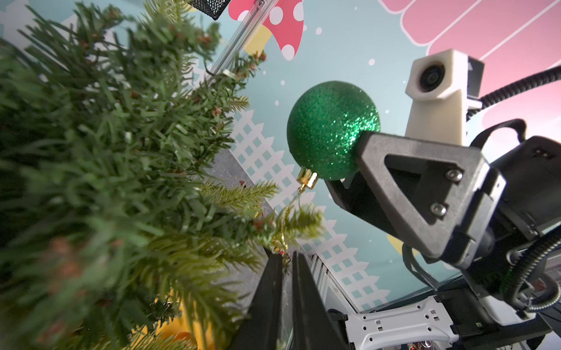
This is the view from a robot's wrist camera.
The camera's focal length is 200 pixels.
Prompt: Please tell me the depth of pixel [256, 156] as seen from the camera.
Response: Around 0.737m

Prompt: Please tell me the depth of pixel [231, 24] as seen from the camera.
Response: Around 0.605m

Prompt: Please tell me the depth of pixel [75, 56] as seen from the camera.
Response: Around 0.077m

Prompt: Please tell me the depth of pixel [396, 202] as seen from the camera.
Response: Around 0.108m

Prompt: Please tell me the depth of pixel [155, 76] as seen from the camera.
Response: Around 0.074m

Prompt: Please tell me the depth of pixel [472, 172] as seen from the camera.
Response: Around 0.115m

